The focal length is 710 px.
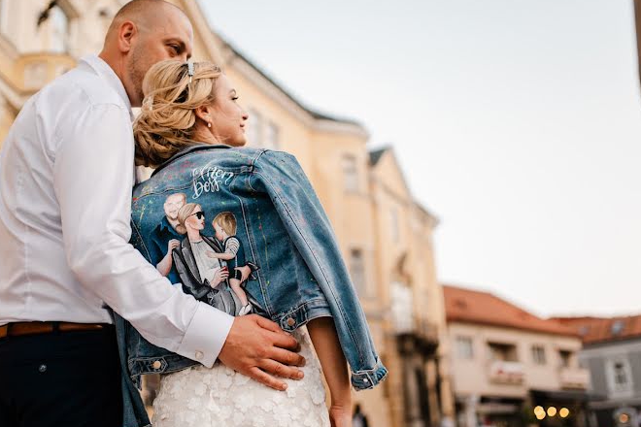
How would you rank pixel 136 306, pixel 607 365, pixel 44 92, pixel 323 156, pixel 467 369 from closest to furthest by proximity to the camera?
pixel 136 306
pixel 44 92
pixel 323 156
pixel 467 369
pixel 607 365

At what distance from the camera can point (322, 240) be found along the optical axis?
1870 mm

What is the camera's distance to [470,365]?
146 ft

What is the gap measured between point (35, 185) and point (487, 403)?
148 ft

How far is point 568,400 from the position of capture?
45.0 m

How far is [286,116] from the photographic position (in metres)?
29.1

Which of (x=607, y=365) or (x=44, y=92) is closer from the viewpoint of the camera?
(x=44, y=92)

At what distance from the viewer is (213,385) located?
5.74 ft

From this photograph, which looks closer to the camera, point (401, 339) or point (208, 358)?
point (208, 358)

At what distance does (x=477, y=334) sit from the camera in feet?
152

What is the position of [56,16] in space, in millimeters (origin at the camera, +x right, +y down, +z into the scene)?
(-4938, -3687, 13060)

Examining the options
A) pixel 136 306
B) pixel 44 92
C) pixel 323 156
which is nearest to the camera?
pixel 136 306

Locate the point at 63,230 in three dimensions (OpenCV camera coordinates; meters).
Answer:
(-0.65, 0.04, 1.78)

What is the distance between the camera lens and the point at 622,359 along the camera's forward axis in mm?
61520

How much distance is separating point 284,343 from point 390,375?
30643mm

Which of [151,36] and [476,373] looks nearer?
[151,36]

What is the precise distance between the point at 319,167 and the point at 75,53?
1793 centimetres

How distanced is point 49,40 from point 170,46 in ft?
36.0

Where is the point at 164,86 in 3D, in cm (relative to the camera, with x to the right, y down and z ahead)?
(-46, -37, 207)

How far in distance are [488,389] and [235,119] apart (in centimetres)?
4496

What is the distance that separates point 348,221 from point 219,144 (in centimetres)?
2873

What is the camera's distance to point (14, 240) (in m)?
1.95

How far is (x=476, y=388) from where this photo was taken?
4380 cm
